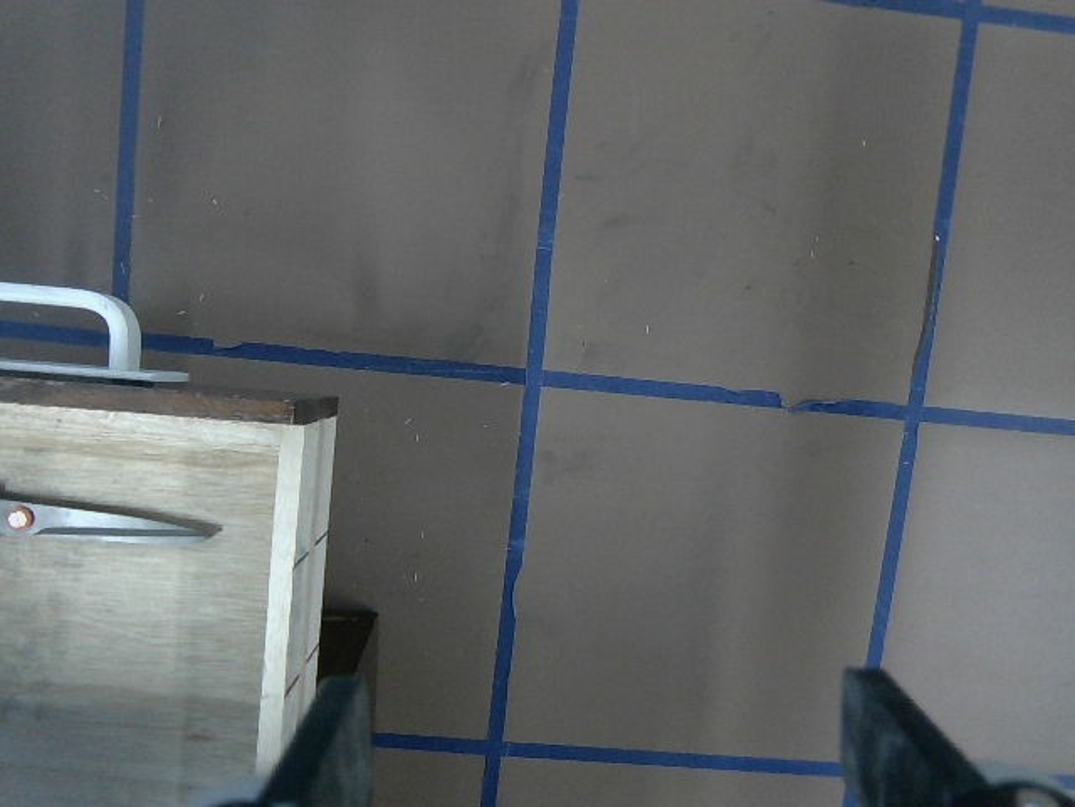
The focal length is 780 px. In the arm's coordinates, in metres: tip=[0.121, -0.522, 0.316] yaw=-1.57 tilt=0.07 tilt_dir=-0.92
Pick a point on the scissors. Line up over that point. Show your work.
Scissors: at (27, 516)
Going straight down, the gripper lands at: (536, 469)
Gap right in the picture ≈ -0.229 m
Gap up in the picture ≈ 0.003 m
Picture right, in the arm's axes = (cos(yaw), sin(yaw)) = (cos(-1.57), sin(-1.57)) = (0.001, -1.000)
Picture up, in the arm's axes = (-sin(yaw), cos(yaw)) = (1.000, 0.001)
Move = gap right × picture right + gap up × picture up = -0.229 × (0.001, -1.000) + 0.003 × (1.000, 0.001) = (0.003, 0.229) m
New position = tip + move = (0.121, -0.522) + (0.003, 0.229) = (0.124, -0.293) m
Length of the move = √(0.003² + 0.229²) = 0.229 m
Lined up already (within 0.02 m)? 0.229 ≥ 0.02, so no
